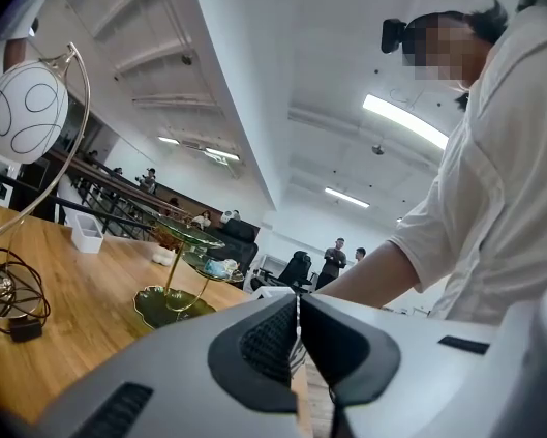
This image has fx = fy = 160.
The distance between the camera and the point at (x=169, y=128) comes out to 4.78 m.
The range from the camera to the point at (x=295, y=140) is 3.36 m.
The actual distance between the point at (x=295, y=140) and the point at (x=251, y=220) is close to 2.78 m.
Comparing the point at (x=324, y=94) and the point at (x=251, y=220), the more distant object is the point at (x=251, y=220).
